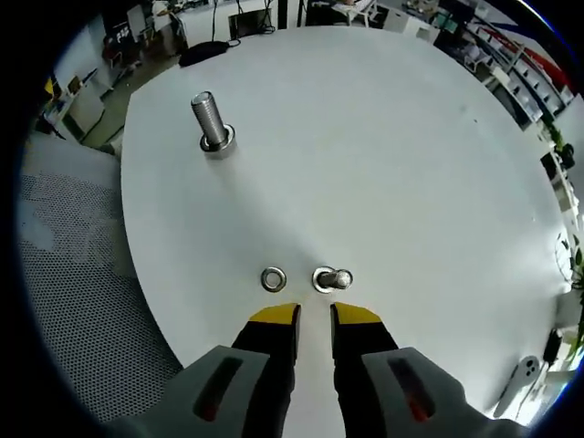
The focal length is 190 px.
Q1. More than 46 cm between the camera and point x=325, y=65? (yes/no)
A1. no

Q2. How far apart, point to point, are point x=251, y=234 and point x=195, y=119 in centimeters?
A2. 17.0 cm

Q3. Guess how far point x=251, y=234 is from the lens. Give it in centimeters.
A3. 14.8 cm

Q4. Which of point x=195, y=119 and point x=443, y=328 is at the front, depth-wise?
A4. point x=443, y=328

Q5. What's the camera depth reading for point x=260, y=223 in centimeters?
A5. 15.1 cm

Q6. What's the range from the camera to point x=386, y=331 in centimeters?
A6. 7.1 cm

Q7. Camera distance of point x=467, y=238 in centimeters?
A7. 16.3 cm

